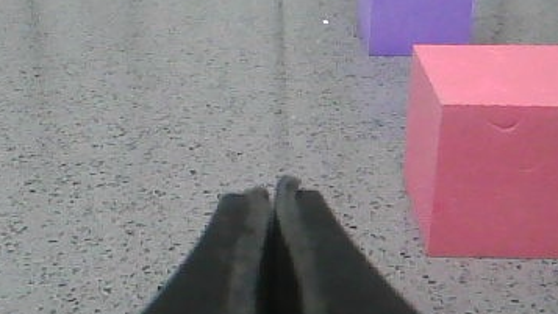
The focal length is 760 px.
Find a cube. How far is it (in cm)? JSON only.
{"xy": [513, 124], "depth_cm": 25.6}
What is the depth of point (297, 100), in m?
0.41
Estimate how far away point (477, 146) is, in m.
0.26
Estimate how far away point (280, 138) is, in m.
0.36
